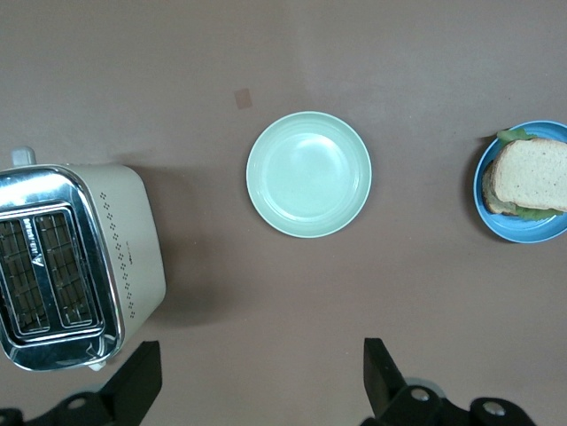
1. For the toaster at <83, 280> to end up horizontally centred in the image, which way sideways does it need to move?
right
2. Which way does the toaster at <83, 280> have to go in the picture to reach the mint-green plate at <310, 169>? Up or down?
up
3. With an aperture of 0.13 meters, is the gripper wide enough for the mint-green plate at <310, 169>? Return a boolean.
false
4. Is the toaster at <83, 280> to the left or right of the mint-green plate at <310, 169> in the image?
left
